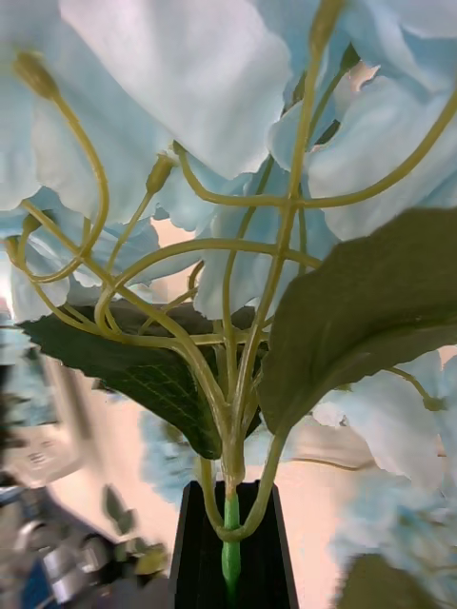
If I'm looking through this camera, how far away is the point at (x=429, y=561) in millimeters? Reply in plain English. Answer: Depth: 326 mm.
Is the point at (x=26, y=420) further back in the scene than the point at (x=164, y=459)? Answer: yes
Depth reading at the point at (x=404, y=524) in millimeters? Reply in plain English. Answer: It's about 333 mm away.
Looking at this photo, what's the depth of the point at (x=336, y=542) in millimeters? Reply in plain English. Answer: I'd estimate 393 mm.
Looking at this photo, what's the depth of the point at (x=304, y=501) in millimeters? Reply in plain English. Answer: It's about 410 mm away.
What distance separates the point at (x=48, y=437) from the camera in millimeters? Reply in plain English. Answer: 918 mm from the camera.
